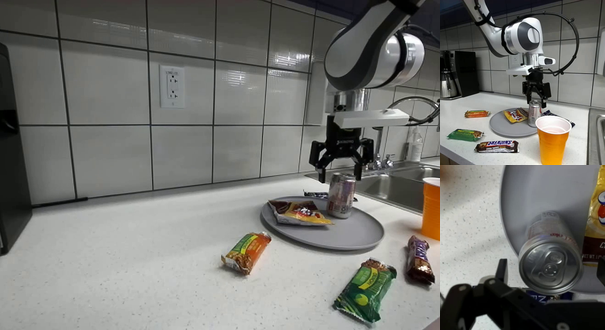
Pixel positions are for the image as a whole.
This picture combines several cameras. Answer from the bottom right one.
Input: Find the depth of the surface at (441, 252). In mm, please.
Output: About 264 millimeters.
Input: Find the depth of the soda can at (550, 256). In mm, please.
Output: About 139 millimeters.
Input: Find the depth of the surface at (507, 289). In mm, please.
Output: About 103 millimeters.
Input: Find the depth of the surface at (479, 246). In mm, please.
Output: About 256 millimeters.
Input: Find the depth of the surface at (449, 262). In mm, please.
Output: About 270 millimeters.
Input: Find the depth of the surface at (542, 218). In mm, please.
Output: About 188 millimeters.
